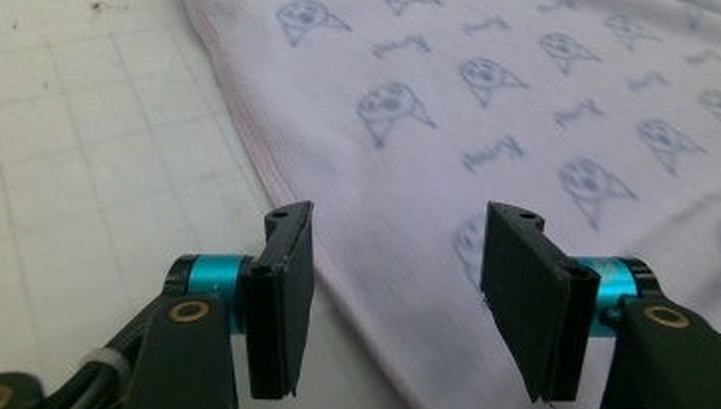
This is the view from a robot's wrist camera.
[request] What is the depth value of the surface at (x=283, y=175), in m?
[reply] 0.133
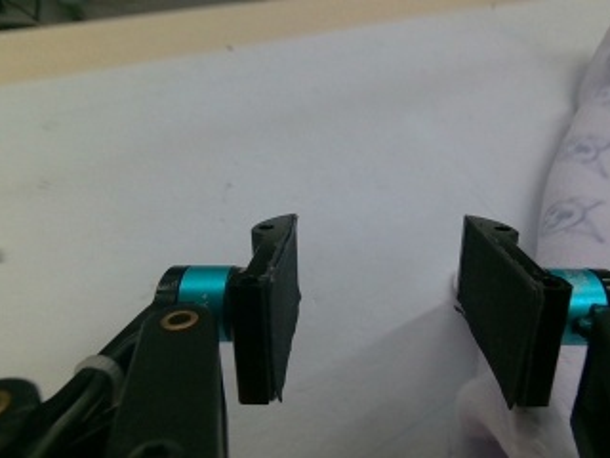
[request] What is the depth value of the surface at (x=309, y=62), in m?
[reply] 0.229
